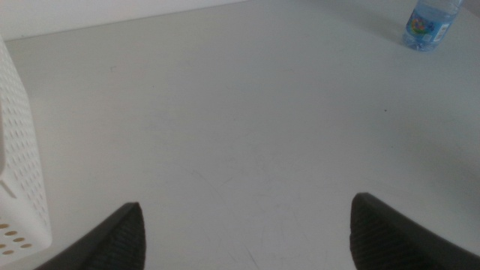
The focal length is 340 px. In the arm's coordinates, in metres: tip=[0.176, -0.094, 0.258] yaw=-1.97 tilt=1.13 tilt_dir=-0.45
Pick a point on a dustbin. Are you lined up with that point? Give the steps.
Dustbin: at (19, 165)
Spot straight below the gripper: below the picture
Error right in the picture: about -0.190 m
Error up in the picture: about 0.135 m
Picture right, in the arm's axes = (cos(yaw), sin(yaw)) = (cos(-1.97), sin(-1.97)) = (-0.389, -0.921)
Picture up, in the arm's axes = (-sin(yaw), cos(yaw)) = (0.921, -0.389)
Move = error right * picture right + error up * picture up = -0.190 * (-0.389, -0.921) + 0.135 * (0.921, -0.389) = (0.198, 0.122) m
Target = tip + move = (0.176, -0.094) + (0.198, 0.122) = (0.374, 0.028) m
Length of the move = sqrt(0.198^2 + 0.122^2) = 0.233 m
Lined up (within 0.02 m)? 0.233 >= 0.02, so no
